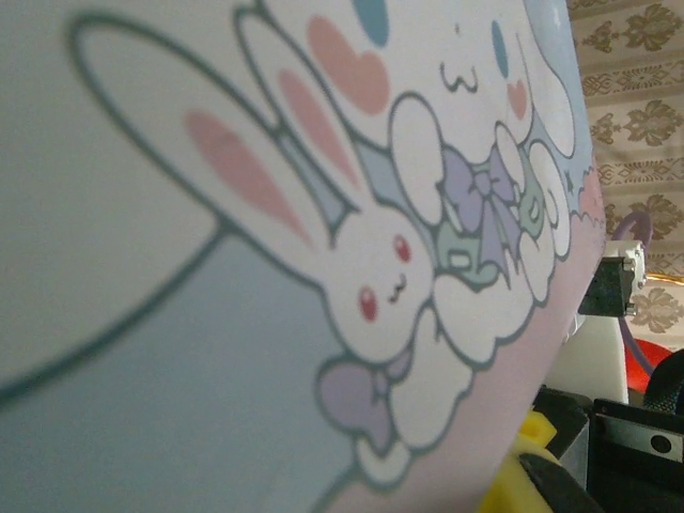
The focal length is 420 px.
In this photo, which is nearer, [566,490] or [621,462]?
[566,490]

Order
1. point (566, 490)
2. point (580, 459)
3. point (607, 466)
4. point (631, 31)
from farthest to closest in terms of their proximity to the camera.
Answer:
1. point (631, 31)
2. point (607, 466)
3. point (580, 459)
4. point (566, 490)

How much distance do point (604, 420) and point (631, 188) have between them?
605 mm

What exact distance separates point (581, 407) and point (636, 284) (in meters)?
0.056

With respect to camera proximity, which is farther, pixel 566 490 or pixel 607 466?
pixel 607 466

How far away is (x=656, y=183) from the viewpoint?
61.9 centimetres

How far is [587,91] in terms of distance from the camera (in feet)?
2.140

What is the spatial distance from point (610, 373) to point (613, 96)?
0.633 metres

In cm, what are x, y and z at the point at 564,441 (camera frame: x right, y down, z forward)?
(7.0, 5.9, 13.2)

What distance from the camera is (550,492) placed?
54 millimetres

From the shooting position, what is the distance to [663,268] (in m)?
0.618

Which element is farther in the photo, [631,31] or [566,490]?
[631,31]

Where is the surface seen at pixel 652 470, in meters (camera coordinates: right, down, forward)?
(0.110, 0.077, 0.148)

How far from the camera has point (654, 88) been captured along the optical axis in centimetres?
61.7

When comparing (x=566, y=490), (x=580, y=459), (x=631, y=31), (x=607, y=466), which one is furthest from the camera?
(x=631, y=31)

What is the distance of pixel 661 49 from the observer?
612 mm

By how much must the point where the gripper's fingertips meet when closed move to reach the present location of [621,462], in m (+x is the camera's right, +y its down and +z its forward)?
(0.102, 0.043, 0.062)

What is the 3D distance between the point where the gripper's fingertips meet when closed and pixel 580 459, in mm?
93

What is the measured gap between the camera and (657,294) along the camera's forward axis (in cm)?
62.1

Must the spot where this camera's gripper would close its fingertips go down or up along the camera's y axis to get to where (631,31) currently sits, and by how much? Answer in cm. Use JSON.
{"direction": "up", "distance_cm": 37.7}

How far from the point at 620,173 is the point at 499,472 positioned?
2.370 feet

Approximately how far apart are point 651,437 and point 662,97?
662 millimetres

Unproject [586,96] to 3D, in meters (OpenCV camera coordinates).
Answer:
(0.381, -0.254, 0.653)

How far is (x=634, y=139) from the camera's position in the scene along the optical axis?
2.062ft

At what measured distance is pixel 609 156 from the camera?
64.2 cm

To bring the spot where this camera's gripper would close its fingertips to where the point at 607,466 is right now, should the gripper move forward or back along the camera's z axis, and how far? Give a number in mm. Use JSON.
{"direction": "forward", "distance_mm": 65}

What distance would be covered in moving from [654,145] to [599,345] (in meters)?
0.611
